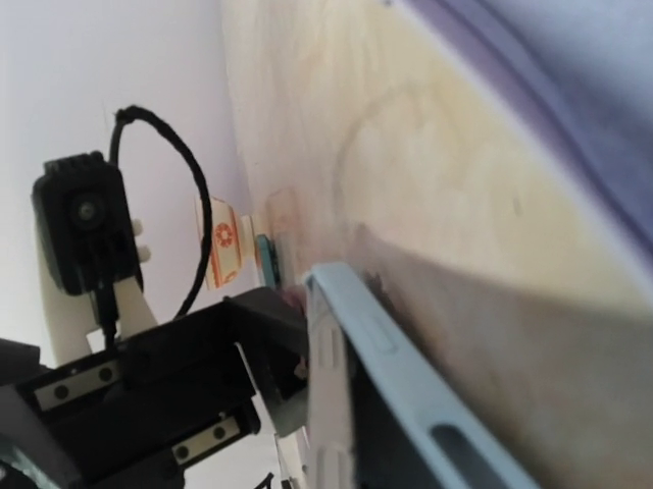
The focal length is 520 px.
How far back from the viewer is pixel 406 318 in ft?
0.411

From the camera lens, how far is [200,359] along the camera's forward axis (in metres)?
0.223

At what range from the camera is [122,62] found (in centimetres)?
67.2

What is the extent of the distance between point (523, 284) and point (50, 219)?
0.173 metres

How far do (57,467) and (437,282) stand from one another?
10.5cm

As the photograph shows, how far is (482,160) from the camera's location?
0.080m

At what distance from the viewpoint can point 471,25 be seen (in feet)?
0.211

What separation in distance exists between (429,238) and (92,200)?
0.469 ft

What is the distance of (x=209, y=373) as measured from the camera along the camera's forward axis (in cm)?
22.6

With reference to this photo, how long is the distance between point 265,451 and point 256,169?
19.42 inches

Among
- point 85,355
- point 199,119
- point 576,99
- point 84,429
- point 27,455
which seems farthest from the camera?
point 199,119

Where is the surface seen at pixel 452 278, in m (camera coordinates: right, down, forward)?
(0.025, 0.006, 0.097)

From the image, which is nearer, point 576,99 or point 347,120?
point 576,99

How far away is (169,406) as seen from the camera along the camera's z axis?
209mm

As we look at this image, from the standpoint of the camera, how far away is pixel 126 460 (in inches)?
7.40

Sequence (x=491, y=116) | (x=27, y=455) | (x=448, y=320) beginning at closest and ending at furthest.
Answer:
(x=491, y=116)
(x=448, y=320)
(x=27, y=455)

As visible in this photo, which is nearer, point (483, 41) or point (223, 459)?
point (483, 41)

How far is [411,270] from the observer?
0.385 feet

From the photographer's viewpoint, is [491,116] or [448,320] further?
[448,320]

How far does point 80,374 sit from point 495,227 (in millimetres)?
185

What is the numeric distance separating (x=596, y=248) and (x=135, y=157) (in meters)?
0.700

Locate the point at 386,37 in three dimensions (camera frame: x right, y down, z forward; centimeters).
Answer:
(1.5, -4.7, 11.2)

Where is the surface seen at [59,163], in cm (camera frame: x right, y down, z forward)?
(-10.1, -3.1, 18.7)
